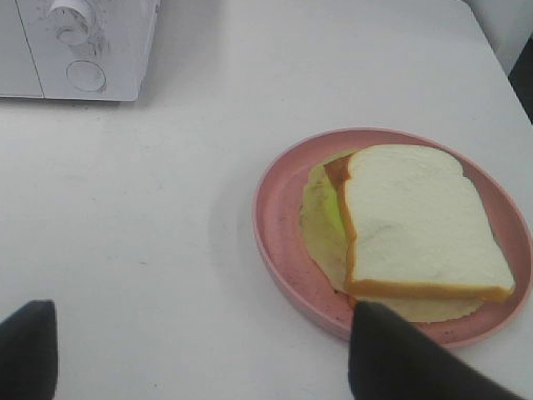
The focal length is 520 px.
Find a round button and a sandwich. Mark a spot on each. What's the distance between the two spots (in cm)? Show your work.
Round button: pixel (85, 74), depth ≈ 49.5 cm
Sandwich: pixel (396, 231), depth ≈ 37.8 cm
Gap in the image plane ≈ 28.7 cm
Depth gap = 49.5 − 37.8 = 11.7 cm
Distance = √(gap in the image plane² + depth gap²) = √(28.7² + 11.7²) = 31.0 cm
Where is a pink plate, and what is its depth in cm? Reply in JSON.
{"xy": [303, 283], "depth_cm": 40.1}
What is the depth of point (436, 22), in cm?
64.3
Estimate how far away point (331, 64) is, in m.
0.587
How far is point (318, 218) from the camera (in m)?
0.417
